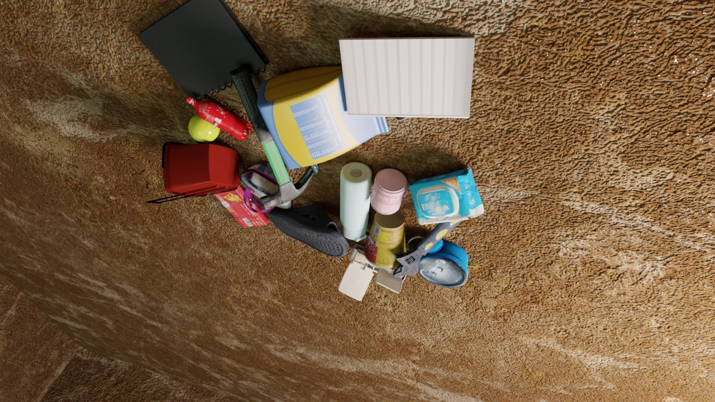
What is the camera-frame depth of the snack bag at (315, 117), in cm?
94.0
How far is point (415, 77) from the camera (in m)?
0.84
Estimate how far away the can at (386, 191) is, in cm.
105.5
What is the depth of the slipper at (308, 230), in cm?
124.2
